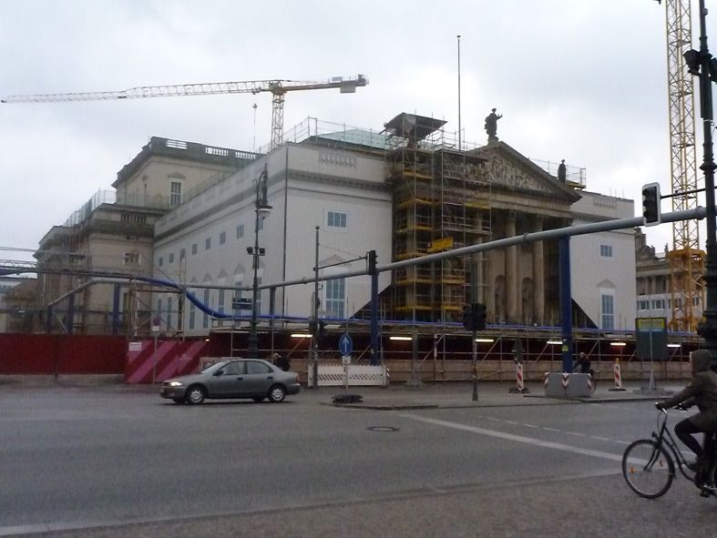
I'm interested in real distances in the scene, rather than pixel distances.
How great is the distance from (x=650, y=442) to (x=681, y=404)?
0.58 meters

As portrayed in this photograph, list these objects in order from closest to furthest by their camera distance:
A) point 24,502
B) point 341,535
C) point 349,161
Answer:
point 341,535, point 24,502, point 349,161

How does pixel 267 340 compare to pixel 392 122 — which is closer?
pixel 267 340

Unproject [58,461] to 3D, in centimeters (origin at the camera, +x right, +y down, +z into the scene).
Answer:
(-450, 288, 1144)

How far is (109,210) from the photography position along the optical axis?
7369 cm

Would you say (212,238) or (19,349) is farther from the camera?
(212,238)

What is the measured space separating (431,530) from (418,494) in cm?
184

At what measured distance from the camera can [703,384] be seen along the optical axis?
8.47 metres

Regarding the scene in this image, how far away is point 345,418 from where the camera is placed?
18656mm

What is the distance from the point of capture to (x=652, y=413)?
71.2ft

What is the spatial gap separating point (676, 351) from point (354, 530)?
162 feet

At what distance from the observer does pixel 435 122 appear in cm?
5412

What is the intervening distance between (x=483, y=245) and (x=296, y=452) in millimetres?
16744

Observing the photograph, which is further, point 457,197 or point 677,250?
point 677,250

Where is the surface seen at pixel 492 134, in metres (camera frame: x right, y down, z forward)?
(10.26, -10.33, 58.38)

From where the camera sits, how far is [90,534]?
7.09 metres

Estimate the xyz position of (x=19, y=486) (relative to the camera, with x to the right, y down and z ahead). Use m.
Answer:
(-4.24, 2.72, 9.53)

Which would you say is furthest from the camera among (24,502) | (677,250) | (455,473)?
(677,250)

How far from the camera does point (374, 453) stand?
41.5 feet

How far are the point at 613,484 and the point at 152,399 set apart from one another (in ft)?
62.8

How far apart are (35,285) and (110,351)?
148 feet

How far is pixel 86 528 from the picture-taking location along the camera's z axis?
7.43m

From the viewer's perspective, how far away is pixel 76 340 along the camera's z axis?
1439 inches
